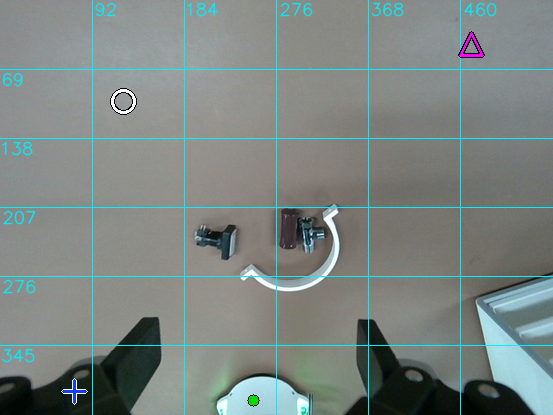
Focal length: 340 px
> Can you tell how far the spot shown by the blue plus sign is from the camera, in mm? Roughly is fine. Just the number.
97
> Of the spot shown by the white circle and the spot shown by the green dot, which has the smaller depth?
spot shown by the white circle
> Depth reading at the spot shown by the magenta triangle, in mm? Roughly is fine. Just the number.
461
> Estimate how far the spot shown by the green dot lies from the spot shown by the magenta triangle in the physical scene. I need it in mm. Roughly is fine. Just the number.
689
